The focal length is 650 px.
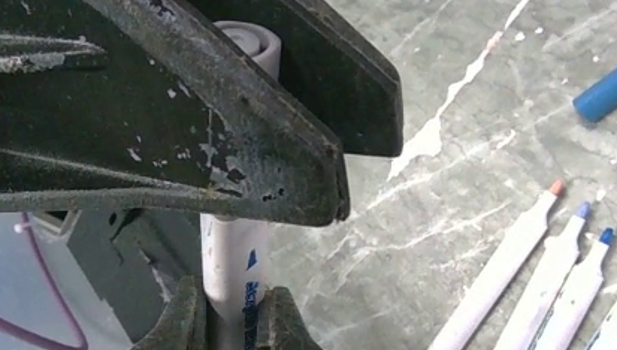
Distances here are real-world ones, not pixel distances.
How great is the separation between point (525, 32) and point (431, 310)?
13.9cm

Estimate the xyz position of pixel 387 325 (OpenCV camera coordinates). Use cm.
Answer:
(4.1, 7.9, 33.8)

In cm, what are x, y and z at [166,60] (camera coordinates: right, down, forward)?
(-1.8, -1.4, 8.0)

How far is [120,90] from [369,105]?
36 mm

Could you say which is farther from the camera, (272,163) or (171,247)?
(171,247)

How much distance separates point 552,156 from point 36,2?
0.255 meters

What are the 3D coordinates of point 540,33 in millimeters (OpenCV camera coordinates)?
(104, -63, 304)

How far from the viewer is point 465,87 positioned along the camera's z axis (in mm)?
323

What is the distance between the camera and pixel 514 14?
311mm

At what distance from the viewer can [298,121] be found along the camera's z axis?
0.082m

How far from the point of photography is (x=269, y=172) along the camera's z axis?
0.281 ft

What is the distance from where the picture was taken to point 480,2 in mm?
321

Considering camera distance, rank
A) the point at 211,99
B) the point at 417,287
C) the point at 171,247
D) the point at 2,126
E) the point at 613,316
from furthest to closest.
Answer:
the point at 171,247 > the point at 417,287 > the point at 613,316 > the point at 2,126 > the point at 211,99

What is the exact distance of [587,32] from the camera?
0.955ft

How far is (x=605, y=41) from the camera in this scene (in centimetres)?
28.6

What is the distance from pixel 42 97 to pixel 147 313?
0.371 m

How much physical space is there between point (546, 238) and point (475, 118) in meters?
0.066

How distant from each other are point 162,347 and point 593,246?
8.92 inches

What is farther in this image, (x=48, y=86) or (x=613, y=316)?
(x=613, y=316)

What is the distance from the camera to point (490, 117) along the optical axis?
0.314 metres

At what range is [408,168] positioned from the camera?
1.109 ft

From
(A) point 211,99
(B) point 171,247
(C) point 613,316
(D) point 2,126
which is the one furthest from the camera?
(B) point 171,247

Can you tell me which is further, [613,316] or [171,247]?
[171,247]
